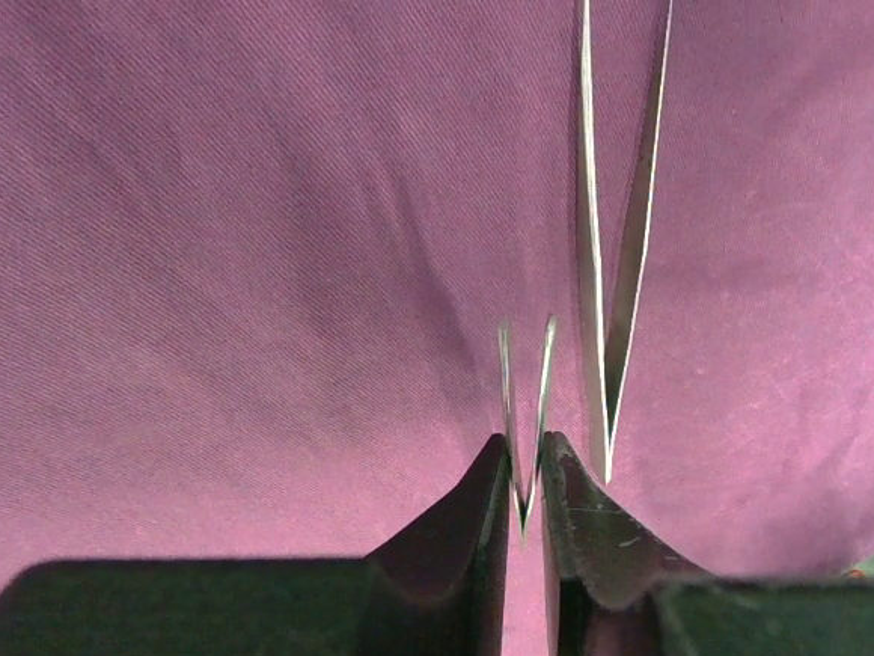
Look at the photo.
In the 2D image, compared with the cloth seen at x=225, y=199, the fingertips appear lower.
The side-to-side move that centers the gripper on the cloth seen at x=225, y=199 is 50 mm to the left.
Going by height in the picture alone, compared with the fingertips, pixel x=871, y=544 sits lower.
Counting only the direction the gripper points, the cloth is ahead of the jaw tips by 9 mm.
